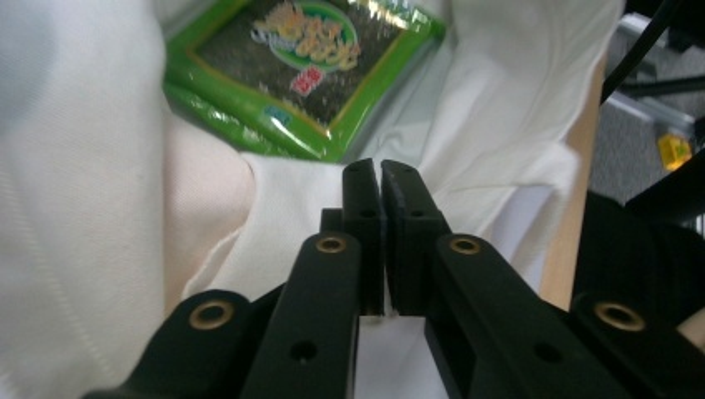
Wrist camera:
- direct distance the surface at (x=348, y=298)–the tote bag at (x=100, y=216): 7.4 centimeters
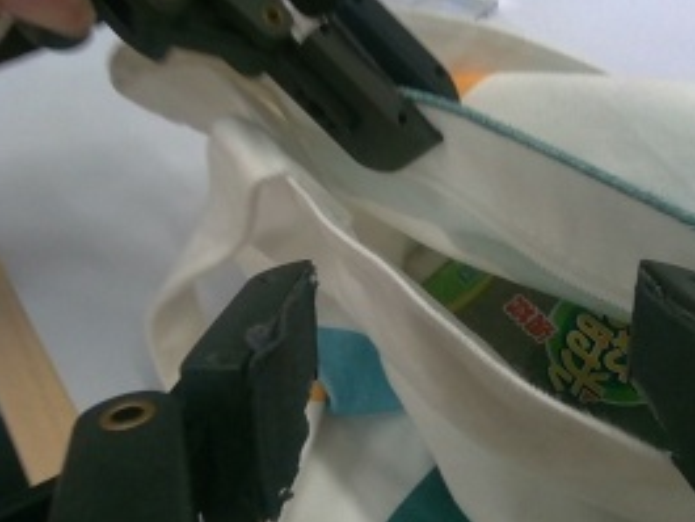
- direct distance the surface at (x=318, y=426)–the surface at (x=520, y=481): 8.1 centimeters
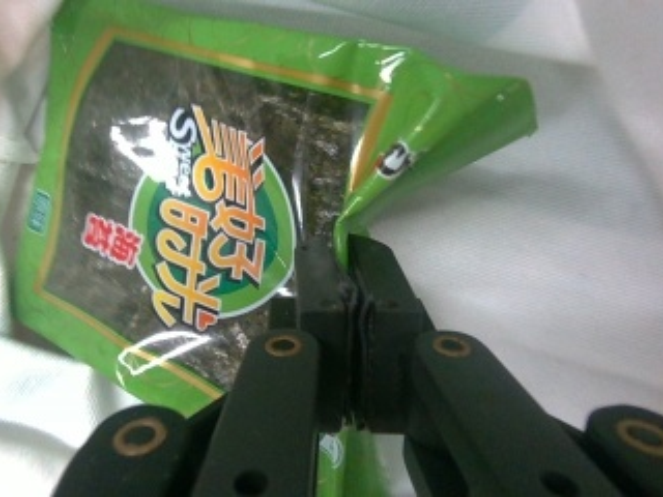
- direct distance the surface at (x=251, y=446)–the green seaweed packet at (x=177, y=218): 6.3 centimeters
